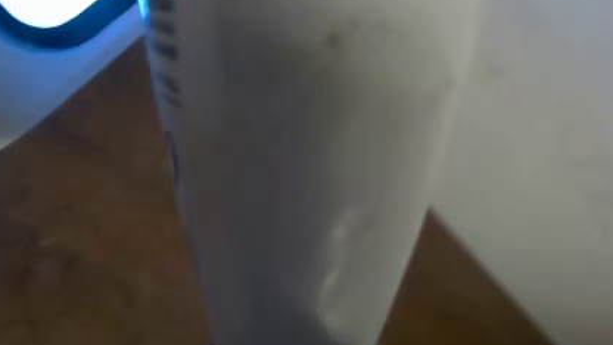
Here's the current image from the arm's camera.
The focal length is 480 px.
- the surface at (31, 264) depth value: 168 mm
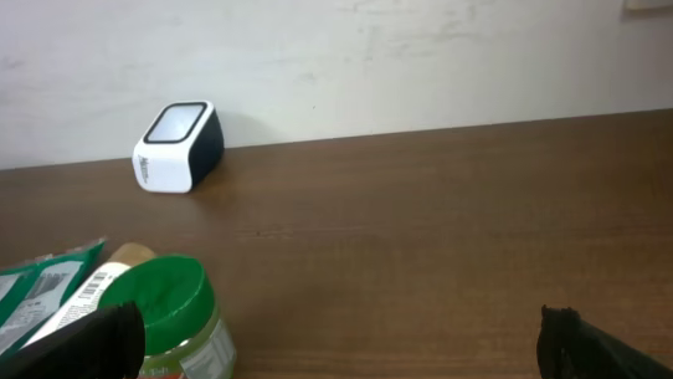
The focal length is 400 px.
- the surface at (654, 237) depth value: 358 mm
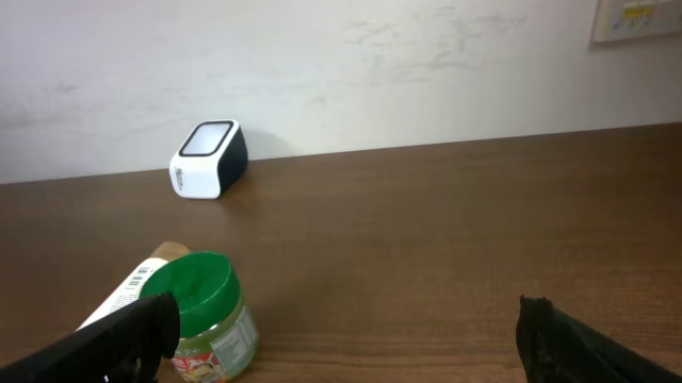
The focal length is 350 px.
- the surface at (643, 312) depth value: 274 mm
